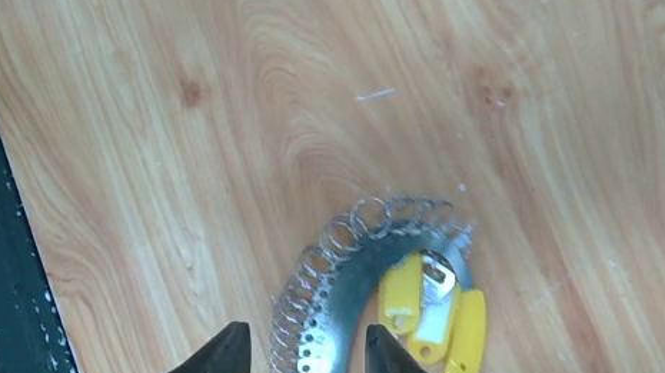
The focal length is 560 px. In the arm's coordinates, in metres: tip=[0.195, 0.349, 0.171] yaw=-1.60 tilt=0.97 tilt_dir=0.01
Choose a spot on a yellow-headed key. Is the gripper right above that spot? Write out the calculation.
Yellow-headed key: at (399, 286)
Going straight down, the gripper lands at: (333, 331)
Offset right in the image ~ 0.035 m
Offset up in the image ~ 0.024 m
Image right, in the arm's axes = (cos(yaw), sin(yaw)) = (cos(-1.60), sin(-1.60)) = (-0.029, -1.000)
Image up, in the arm's axes = (-sin(yaw), cos(yaw)) = (1.000, -0.029)
Move = offset right * image right + offset up * image up = 0.035 * (-0.029, -1.000) + 0.024 * (1.000, -0.029) = (0.023, -0.036) m
New position = tip + move = (0.195, 0.349) + (0.023, -0.036) = (0.218, 0.313) m
Distance to move = sqrt(0.023**2 + (-0.036)**2) = 0.043 m
Lined up (within 0.02 m)? 0.043 >= 0.02, so no
